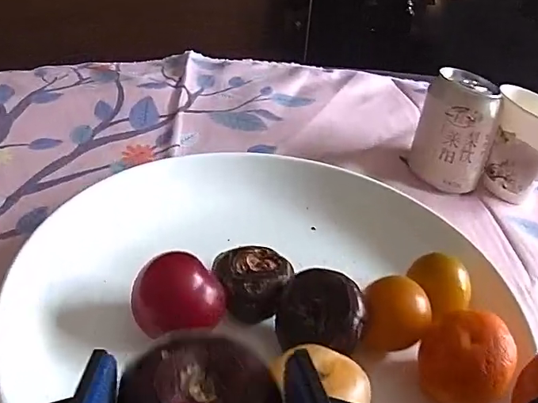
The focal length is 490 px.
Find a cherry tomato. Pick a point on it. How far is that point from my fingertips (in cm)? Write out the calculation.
Where the fingertips would meet: at (197, 371), depth ≈ 13.1 cm
Cherry tomato: at (176, 292), depth ≈ 20.2 cm
Forward = object depth − fingertip depth = 20.2 − 13.1 = 7.1 cm
Right of the fingertips ≈ -0.9 cm
Down from the fingertips ≈ -1.5 cm
Distance = √(forward² + right² + down²) = √(7.1² + (-0.9)² + (-1.5)²) = 7.3 cm
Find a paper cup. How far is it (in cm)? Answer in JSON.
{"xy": [532, 128], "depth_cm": 30.5}
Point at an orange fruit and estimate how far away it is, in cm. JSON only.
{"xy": [467, 357], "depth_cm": 17.9}
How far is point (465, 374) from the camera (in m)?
0.18
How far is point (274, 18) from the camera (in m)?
1.00
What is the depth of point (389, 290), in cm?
21.1
